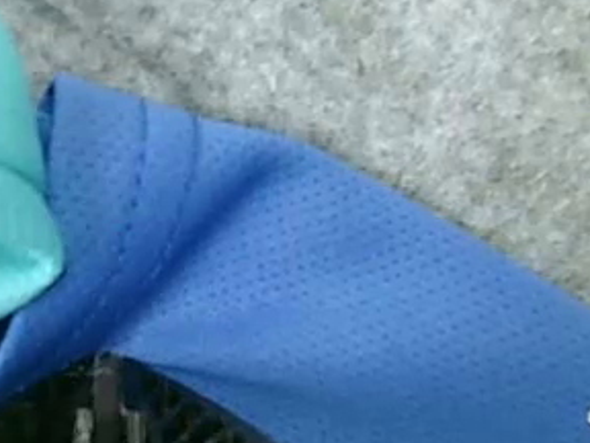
[request] Is pixel (111, 437) less than 6 in out from the lens?
[reply] Yes.
[request] So is pixel (156, 85) further from the camera than 2 in, would you say?
[reply] Yes.
[request] If I'm looking through this camera, how far away is pixel (48, 267)?
[reply] 3.8 in.
[request] From this vantage point, how far off is pixel (584, 361)?
[reply] 4.7 in.
